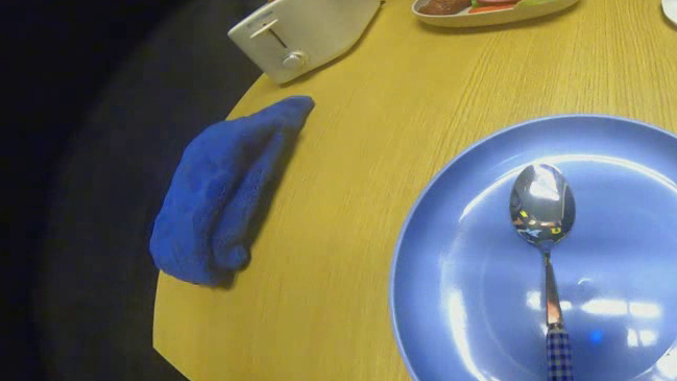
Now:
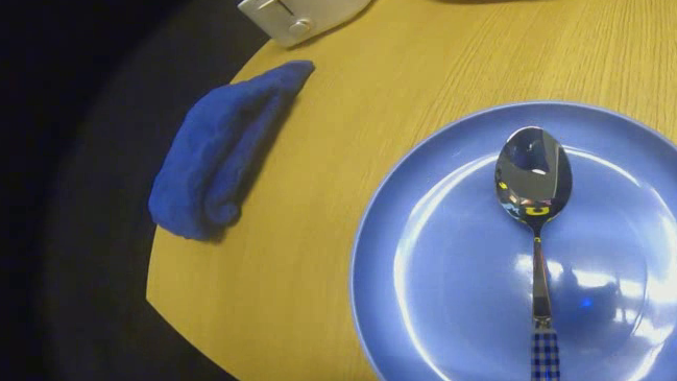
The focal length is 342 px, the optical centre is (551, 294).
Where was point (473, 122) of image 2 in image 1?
[490, 146]
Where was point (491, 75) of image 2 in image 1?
[500, 103]
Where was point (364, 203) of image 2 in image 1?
[386, 236]
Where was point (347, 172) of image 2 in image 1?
[364, 206]
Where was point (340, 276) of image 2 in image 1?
[367, 312]
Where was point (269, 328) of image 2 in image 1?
[290, 371]
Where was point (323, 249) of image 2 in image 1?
[346, 286]
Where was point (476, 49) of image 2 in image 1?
[480, 79]
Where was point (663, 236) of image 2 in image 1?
out of view
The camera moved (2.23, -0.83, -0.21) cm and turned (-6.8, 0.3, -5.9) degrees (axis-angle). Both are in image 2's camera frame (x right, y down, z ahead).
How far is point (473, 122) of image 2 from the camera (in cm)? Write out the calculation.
Same point in image 1: (490, 146)
Lens distortion: too large to triangulate
Estimated depth ~ 16.1 cm
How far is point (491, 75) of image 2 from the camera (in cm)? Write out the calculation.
Same point in image 1: (500, 103)
Lens distortion: too large to triangulate
Estimated depth ~ 19.3 cm
